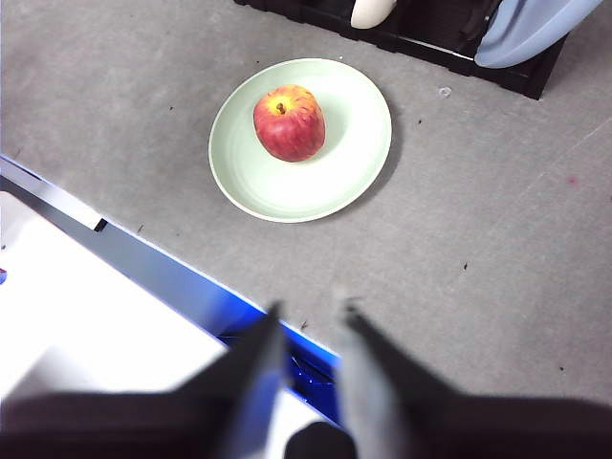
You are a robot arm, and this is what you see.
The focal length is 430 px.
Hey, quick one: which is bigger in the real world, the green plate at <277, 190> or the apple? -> the green plate
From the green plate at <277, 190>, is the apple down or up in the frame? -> up
